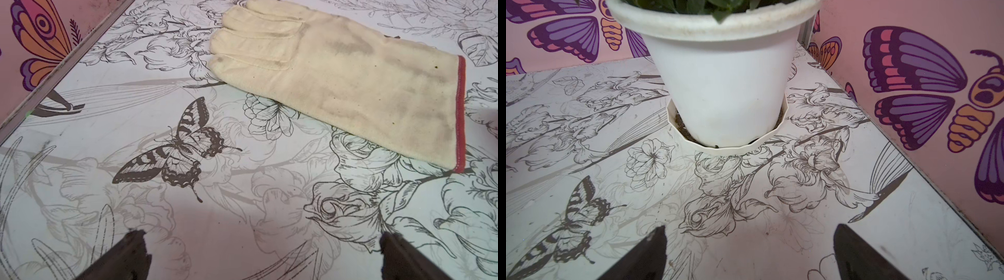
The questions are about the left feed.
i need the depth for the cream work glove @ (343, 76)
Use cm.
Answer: 22.2 centimeters
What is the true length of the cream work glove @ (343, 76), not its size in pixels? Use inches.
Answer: 9.4 inches
